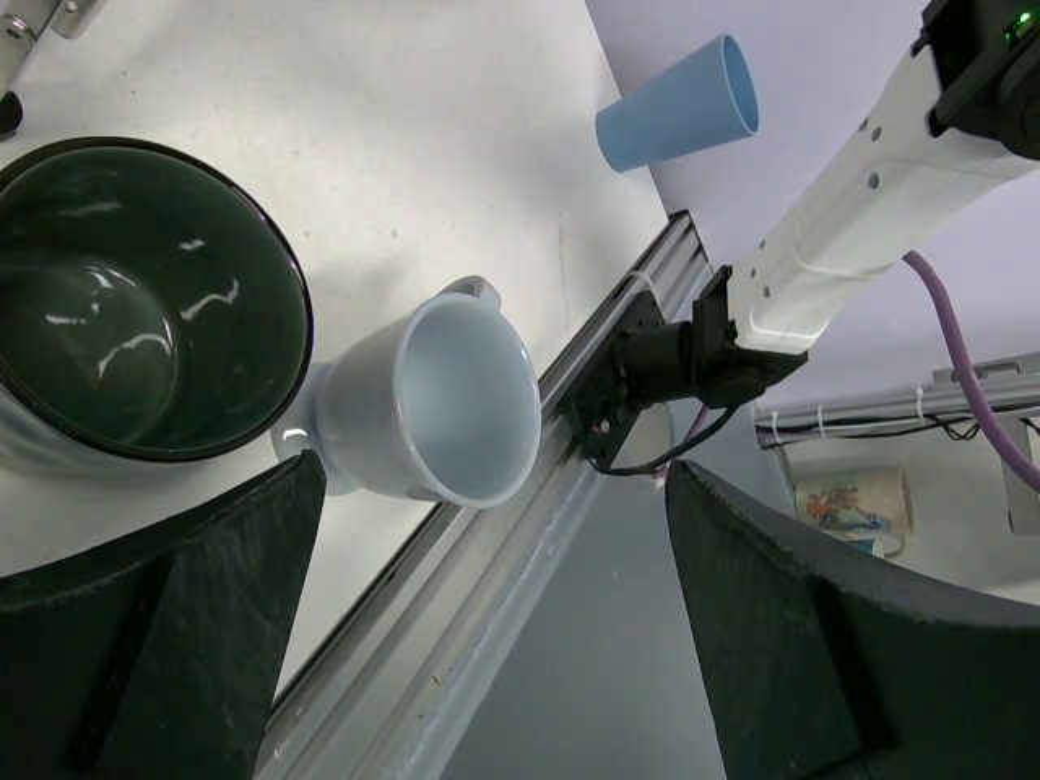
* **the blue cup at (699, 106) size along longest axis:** 0.140 m
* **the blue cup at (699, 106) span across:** 0.071 m
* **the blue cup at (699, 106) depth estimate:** 0.525 m
